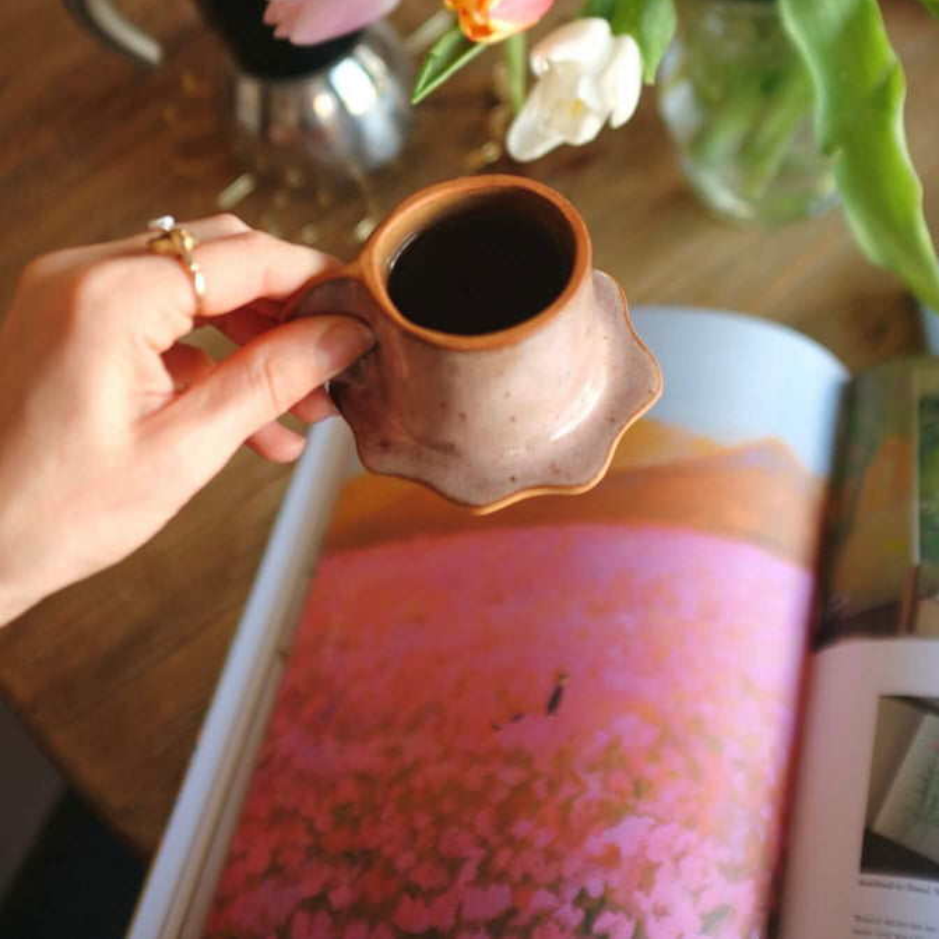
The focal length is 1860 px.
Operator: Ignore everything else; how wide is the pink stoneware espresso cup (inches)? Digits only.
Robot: 3.4
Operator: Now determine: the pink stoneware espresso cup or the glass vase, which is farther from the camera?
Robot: glass vase
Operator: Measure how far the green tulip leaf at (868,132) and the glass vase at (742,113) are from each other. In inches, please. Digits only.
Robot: 4.5
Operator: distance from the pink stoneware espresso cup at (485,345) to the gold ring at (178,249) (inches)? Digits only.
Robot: 4.1
